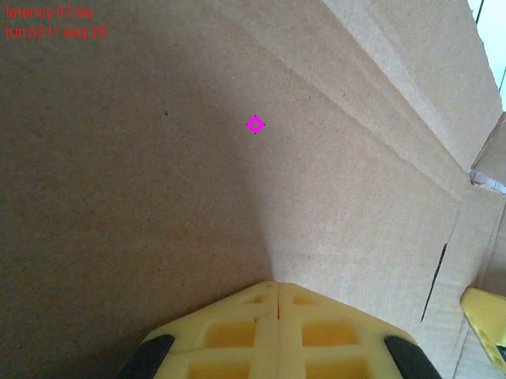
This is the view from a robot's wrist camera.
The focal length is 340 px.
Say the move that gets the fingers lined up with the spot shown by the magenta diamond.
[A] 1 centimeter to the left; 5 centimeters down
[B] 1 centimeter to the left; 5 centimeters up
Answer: [B] 1 centimeter to the left; 5 centimeters up
